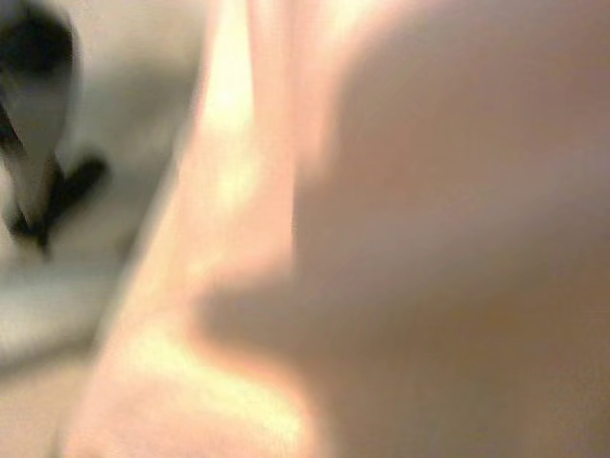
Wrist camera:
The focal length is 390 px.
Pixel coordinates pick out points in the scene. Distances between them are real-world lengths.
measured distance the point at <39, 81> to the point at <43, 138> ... 21 mm.
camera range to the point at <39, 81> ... 105 mm.
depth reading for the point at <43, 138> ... 119 mm.
